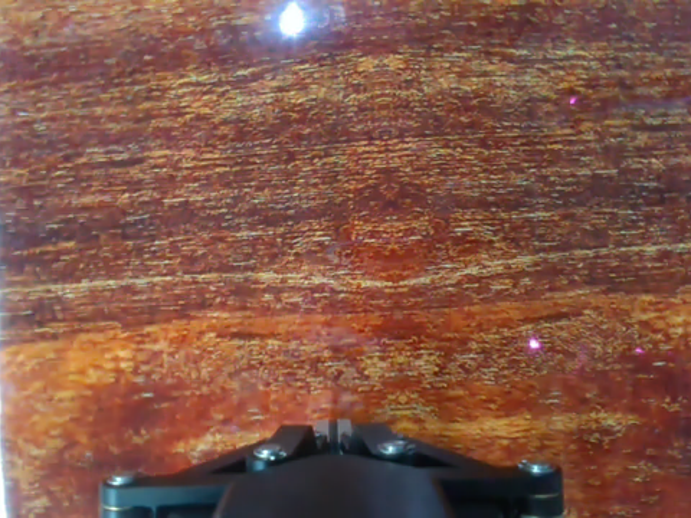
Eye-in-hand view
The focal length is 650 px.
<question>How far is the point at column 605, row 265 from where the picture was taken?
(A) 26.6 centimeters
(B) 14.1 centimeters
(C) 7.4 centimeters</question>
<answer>(A)</answer>
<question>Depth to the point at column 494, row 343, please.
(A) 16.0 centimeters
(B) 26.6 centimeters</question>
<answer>(B)</answer>
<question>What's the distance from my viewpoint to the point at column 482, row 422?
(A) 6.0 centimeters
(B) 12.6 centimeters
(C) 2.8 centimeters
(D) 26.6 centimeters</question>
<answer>(D)</answer>
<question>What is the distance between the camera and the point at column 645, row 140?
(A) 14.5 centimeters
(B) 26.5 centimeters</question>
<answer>(B)</answer>
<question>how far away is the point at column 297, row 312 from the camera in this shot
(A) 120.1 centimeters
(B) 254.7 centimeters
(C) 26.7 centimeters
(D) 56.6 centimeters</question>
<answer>(C)</answer>
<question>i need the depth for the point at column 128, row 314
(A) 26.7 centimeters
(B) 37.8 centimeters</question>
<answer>(A)</answer>
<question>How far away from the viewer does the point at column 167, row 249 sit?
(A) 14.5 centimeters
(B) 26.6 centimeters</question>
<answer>(B)</answer>
